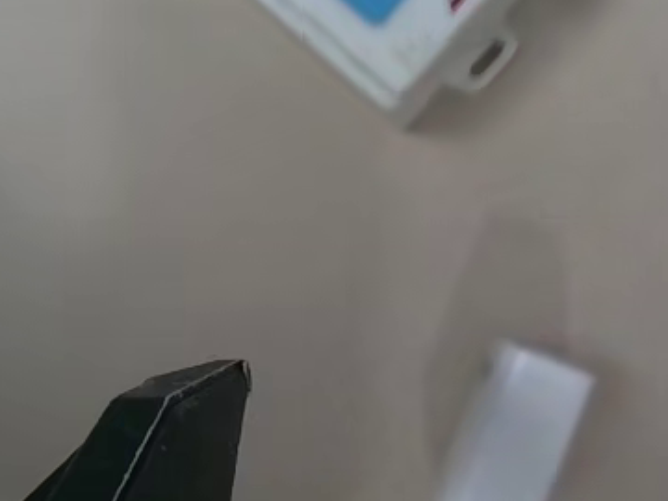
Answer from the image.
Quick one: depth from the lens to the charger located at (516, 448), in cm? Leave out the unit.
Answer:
16.9
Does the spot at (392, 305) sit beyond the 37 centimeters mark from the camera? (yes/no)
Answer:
No
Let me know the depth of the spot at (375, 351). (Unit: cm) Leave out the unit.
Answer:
20.2
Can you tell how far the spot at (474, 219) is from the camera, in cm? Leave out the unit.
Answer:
20.1
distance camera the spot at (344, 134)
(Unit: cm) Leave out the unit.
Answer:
20.5
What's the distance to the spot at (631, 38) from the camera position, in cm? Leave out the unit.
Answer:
20.0
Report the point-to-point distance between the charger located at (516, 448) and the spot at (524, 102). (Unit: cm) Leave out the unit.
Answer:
9.4
